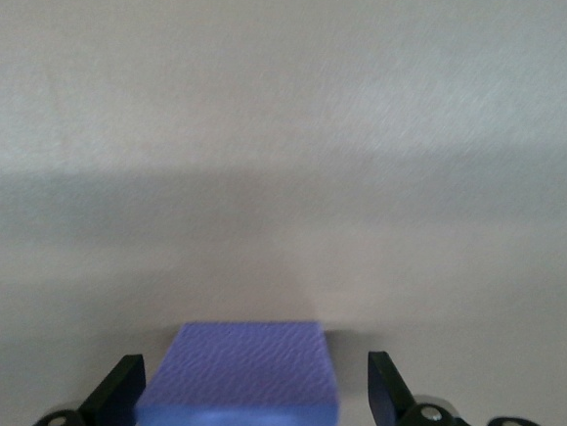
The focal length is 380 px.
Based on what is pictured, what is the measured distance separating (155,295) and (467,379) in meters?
0.147

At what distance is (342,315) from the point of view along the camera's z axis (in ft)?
0.546

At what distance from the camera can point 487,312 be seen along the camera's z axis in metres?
0.168

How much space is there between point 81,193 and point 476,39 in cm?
17.4

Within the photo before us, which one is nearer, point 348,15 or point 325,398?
point 325,398

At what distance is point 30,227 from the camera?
0.160m

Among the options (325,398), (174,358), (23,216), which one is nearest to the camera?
(325,398)

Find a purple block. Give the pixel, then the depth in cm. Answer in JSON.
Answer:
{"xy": [238, 390], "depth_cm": 12.2}

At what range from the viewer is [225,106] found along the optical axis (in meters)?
0.154

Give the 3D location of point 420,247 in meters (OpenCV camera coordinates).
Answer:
(0.059, 0.015, 0.163)

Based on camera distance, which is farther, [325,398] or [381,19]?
[381,19]

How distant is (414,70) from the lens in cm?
15.4

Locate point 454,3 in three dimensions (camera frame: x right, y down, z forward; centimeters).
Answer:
(6.8, -8.3, 15.1)

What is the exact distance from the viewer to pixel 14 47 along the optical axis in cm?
15.0

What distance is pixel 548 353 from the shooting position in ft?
0.559

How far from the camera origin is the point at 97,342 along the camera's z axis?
0.166 meters

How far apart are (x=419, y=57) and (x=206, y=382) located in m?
0.147

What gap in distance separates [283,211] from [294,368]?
62 mm
